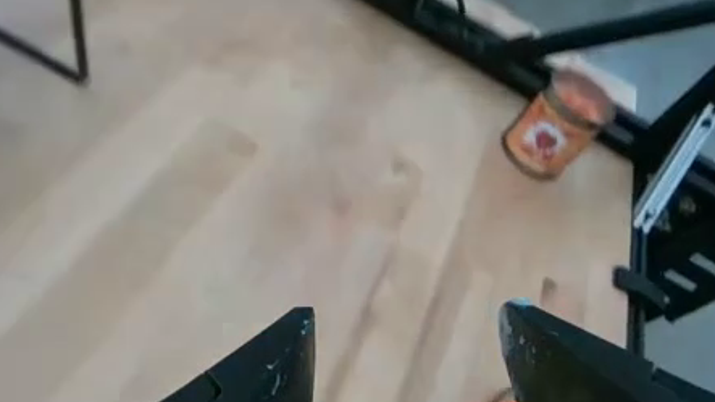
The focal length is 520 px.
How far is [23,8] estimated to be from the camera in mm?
447

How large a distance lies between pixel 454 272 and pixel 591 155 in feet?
0.969

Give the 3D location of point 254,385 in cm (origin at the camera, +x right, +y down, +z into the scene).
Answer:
(-1.4, 2.5, 6.9)

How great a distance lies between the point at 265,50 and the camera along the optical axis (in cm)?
52.9

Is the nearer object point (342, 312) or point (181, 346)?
point (181, 346)

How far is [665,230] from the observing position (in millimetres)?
698

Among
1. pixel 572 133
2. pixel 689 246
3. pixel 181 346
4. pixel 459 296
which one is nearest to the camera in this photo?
pixel 181 346

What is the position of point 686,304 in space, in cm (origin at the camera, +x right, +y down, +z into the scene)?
(47.6, 15.0, 74.3)

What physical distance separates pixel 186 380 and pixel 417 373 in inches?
6.39

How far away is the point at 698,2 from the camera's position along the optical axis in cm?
55.0

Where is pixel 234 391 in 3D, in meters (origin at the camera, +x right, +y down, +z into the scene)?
(-0.016, 0.025, 0.067)

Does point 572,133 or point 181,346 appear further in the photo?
point 572,133

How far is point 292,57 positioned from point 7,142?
0.269 metres

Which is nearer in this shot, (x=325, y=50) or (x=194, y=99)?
(x=194, y=99)

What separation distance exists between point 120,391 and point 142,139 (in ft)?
0.648

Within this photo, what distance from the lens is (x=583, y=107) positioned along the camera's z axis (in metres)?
0.514

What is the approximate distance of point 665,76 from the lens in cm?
272.8

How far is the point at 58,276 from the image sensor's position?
1.074 ft

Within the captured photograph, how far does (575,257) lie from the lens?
514 mm

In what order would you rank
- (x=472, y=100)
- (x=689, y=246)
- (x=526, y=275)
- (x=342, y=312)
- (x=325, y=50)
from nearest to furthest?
(x=342, y=312)
(x=526, y=275)
(x=325, y=50)
(x=472, y=100)
(x=689, y=246)

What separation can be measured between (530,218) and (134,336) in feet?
1.240

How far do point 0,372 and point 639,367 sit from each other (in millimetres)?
329

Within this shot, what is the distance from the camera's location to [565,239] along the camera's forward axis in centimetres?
52.5
